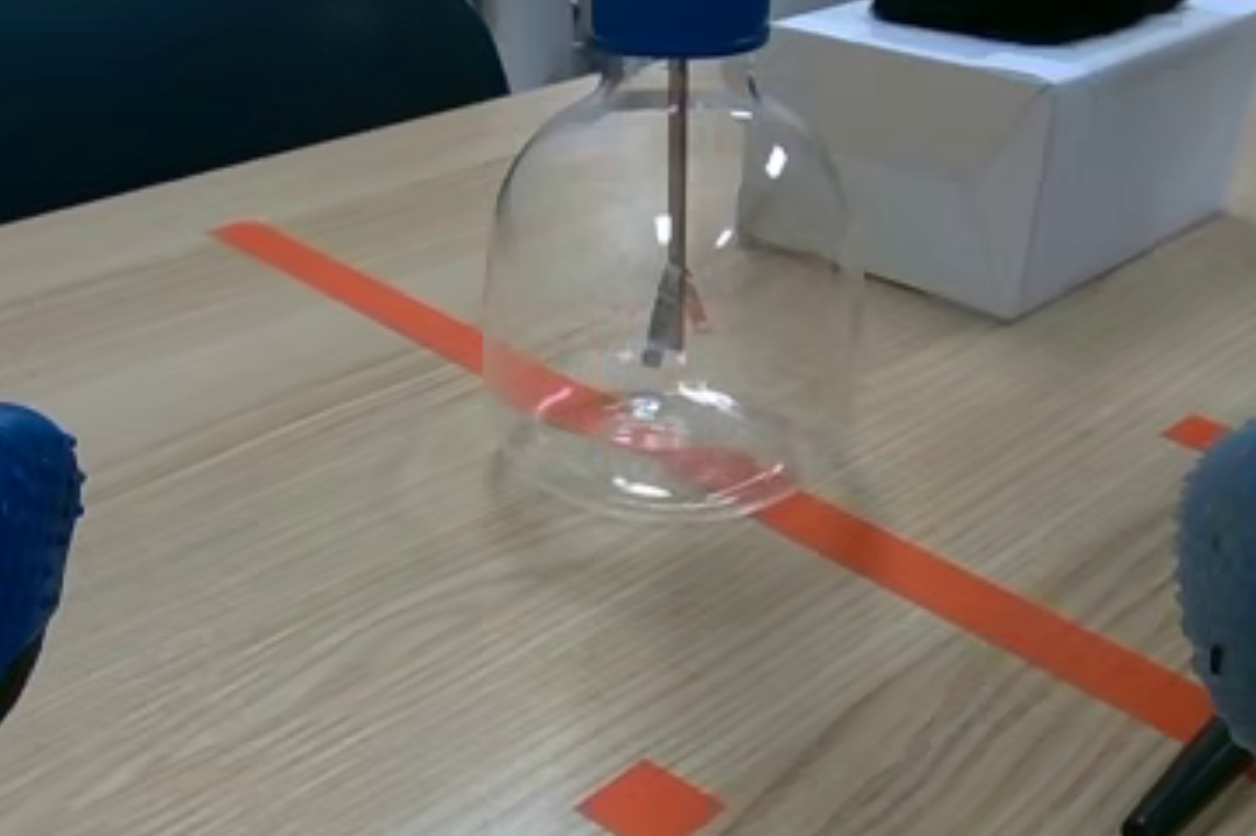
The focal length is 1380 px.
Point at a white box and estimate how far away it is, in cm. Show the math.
Position in the image: (1016, 173)
Endpoints: (1018, 47), (1023, 313)
Size in pixels = sqrt((1023 - 1018)^2 + (313 - 47)^2) = 266 px
True size: about 8.1 cm
Depth = focal length * true size / size in pixels = 1380 * 8.1 / 266 = 42.0 cm
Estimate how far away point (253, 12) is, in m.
0.632
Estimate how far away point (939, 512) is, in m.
0.340
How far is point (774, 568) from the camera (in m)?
0.321
